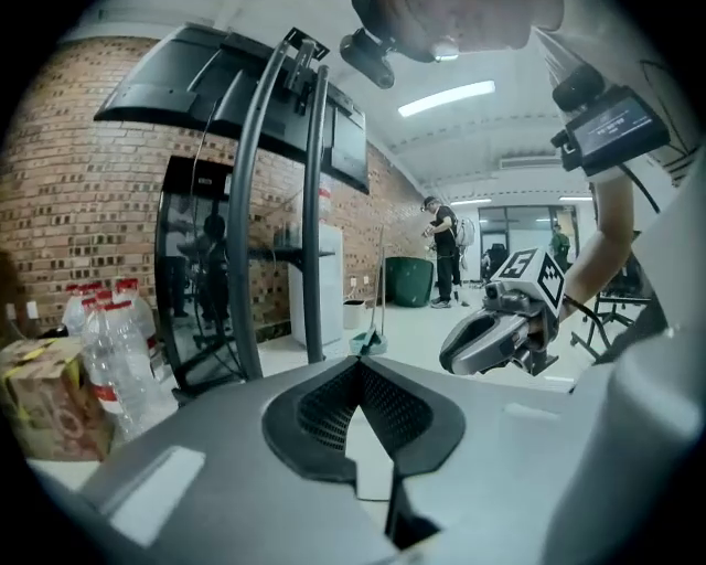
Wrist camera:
Which lies at a shorter distance from the camera: the point at (270, 272) or the point at (395, 153)?
=> the point at (270, 272)
Depth ordering question: the point at (475, 161) in front of the point at (439, 307) relative to the camera? Yes or no?
=> no
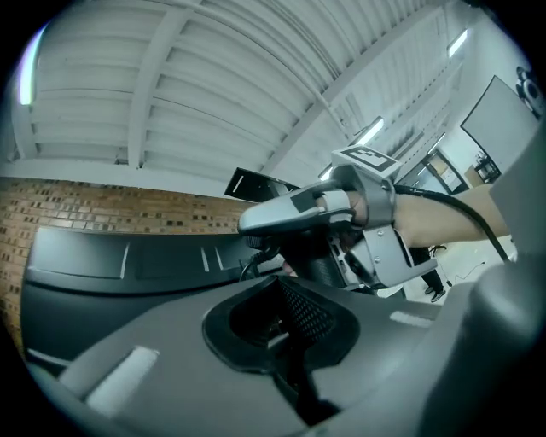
Which lies at a shorter distance from the camera: the point at (279, 121) or the point at (343, 145)?
=> the point at (279, 121)
Depth ordering question: the point at (314, 163) in front of the point at (174, 123) relative to the camera? Yes or no?
=> no
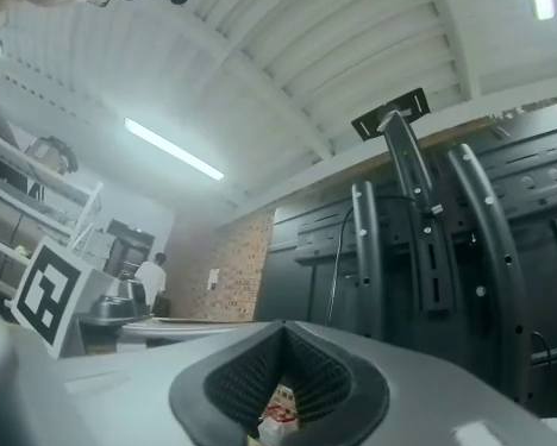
Which lies at a shorter distance from the camera: the point at (408, 196) or the point at (337, 252)?
=> the point at (408, 196)
Depth ordering question: the point at (262, 251) in front of the point at (288, 171) relative to the camera? Yes or no?
=> yes
